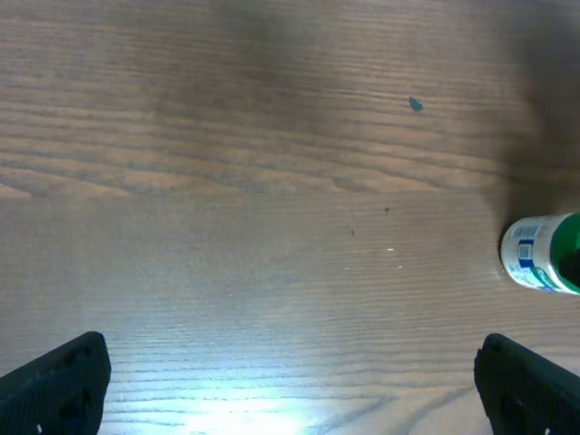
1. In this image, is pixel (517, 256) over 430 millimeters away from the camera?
no
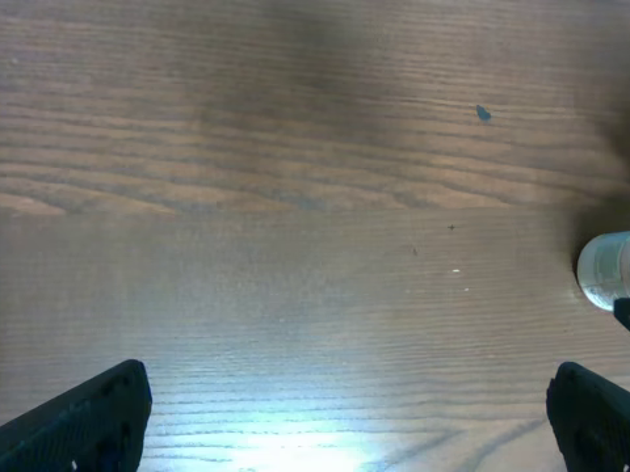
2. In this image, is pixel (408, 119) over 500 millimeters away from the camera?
no
